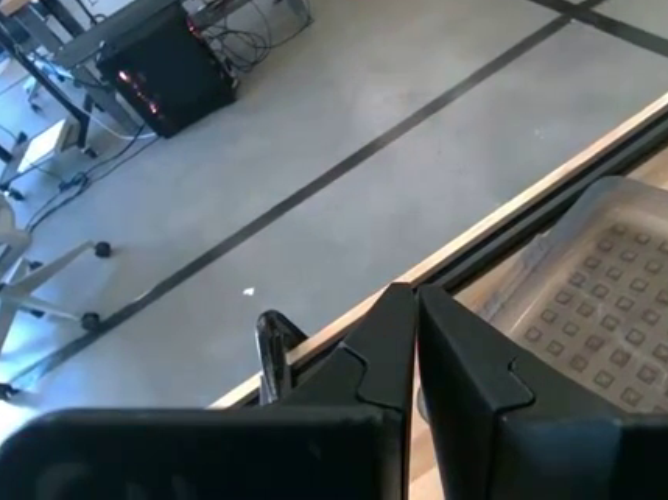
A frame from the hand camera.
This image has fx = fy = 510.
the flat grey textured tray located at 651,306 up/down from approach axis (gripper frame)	Down by 0.102 m.
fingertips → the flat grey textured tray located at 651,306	0.268 m.
